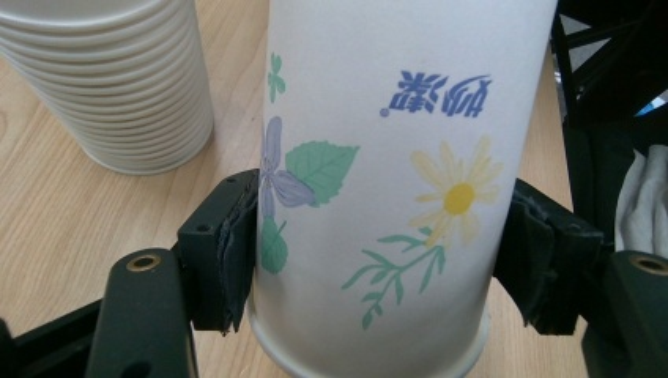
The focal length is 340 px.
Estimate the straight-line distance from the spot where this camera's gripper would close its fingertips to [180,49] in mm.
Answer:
95

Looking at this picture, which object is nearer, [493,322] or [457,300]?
[457,300]

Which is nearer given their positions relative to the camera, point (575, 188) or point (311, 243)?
point (311, 243)

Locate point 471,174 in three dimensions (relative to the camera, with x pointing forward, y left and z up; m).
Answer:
(0.061, -0.025, 0.003)

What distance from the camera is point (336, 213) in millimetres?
63

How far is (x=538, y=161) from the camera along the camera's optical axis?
0.245 m

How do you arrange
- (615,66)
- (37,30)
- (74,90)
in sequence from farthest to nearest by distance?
(615,66) > (74,90) > (37,30)

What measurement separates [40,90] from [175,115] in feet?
0.159

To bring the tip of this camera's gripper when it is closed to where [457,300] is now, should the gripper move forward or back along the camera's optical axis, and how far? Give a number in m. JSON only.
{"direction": "back", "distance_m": 0.041}

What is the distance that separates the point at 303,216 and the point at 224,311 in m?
0.027

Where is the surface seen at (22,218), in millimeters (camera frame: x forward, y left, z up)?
(163, 149, -14)

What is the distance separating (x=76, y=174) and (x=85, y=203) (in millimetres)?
19

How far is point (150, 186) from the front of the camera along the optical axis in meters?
0.181

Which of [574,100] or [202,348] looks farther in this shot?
[574,100]

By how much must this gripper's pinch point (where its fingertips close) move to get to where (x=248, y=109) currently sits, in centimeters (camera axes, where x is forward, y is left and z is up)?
(10.3, 6.4, 5.2)

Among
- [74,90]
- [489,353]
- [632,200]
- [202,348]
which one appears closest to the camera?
[74,90]

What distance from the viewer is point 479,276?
0.072m

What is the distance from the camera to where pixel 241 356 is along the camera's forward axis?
0.155 meters

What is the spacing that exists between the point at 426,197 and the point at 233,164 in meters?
0.155

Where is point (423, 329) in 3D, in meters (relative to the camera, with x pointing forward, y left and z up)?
(0.071, -0.019, -0.029)

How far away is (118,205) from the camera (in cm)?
17.4

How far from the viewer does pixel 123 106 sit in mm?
137

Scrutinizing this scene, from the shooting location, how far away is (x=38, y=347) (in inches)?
2.26

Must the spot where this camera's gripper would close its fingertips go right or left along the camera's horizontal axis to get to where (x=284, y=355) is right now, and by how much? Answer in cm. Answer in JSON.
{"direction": "left", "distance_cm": 2.2}

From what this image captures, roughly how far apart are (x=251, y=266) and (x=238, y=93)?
161mm

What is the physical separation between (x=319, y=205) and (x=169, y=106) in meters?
0.120

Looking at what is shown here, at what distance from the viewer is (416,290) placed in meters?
0.067
